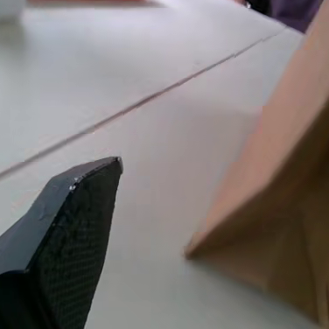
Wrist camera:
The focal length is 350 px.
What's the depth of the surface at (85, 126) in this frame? 26.4 cm
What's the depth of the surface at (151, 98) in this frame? 31.8 cm
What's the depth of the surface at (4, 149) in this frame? 23.2 cm
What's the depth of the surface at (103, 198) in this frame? 8.9 cm
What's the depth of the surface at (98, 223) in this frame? 8.4 cm
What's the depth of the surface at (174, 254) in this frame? 20.1 cm
